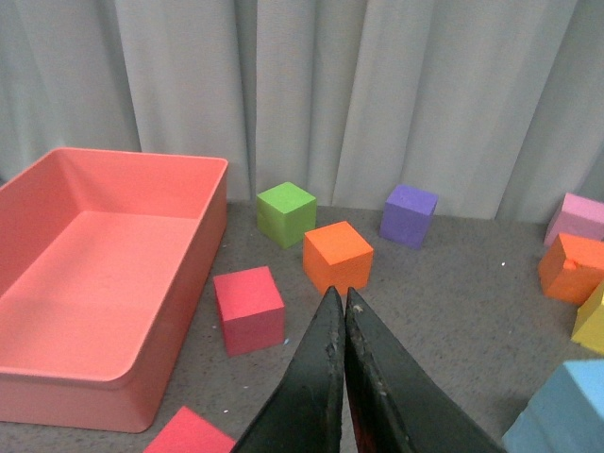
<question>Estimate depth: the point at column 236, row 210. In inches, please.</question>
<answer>23.8 in</answer>
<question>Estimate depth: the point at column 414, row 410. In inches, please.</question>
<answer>2.4 in</answer>
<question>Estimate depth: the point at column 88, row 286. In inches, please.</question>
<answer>17.7 in</answer>
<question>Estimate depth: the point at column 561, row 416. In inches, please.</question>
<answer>10.2 in</answer>
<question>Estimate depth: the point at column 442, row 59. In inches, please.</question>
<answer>19.1 in</answer>
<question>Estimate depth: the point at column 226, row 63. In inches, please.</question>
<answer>19.7 in</answer>
